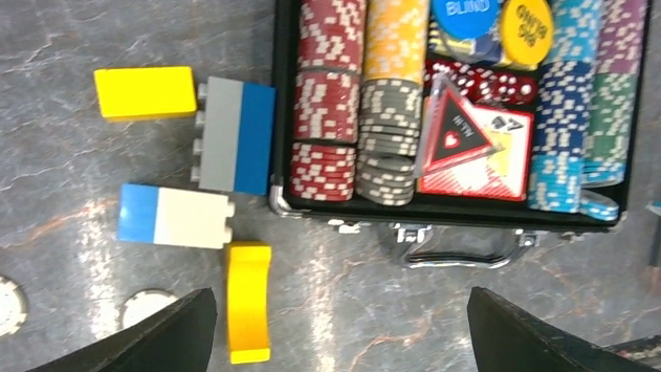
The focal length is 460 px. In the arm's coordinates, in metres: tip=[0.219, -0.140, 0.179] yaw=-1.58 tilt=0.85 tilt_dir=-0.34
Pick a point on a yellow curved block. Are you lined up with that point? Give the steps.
Yellow curved block: pixel (249, 256)
Going straight down, the gripper lands at: (264, 254)
Error right in the picture ≈ -0.009 m
Error up in the picture ≈ -0.001 m
Picture right, in the arm's axes = (cos(yaw), sin(yaw)) = (cos(-1.58), sin(-1.58)) = (-0.009, -1.000)
Picture up, in the arm's axes = (-sin(yaw), cos(yaw)) = (1.000, -0.009)
Move = error right × picture right + error up × picture up = -0.009 × (-0.009, -1.000) + (-0.001) × (1.000, -0.009) = (-0.001, 0.009) m
Goal = tip + move = (0.219, -0.140) + (-0.001, 0.009) = (0.218, -0.131) m
Length of the move = √((-0.001)² + 0.009²) = 0.009 m
Lined up (within 0.02 m)? 0.009 < 0.02, so yes
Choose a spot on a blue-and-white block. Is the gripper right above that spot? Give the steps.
Blue-and-white block: pixel (172, 217)
Going straight down, the gripper lands at: (264, 254)
Error right in the picture ≈ -0.053 m
Error up in the picture ≈ 0.024 m
Picture right, in the arm's axes = (cos(yaw), sin(yaw)) = (cos(-1.58), sin(-1.58)) = (-0.009, -1.000)
Picture up, in the arm's axes = (-sin(yaw), cos(yaw)) = (1.000, -0.009)
Move = error right × picture right + error up × picture up = -0.053 × (-0.009, -1.000) + 0.024 × (1.000, -0.009) = (0.024, 0.053) m
Goal = tip + move = (0.219, -0.140) + (0.024, 0.053) = (0.243, -0.087) m
Length of the move = √(0.024² + 0.053²) = 0.058 m
Lined up (within 0.02 m)? 0.058 ≥ 0.02, so no
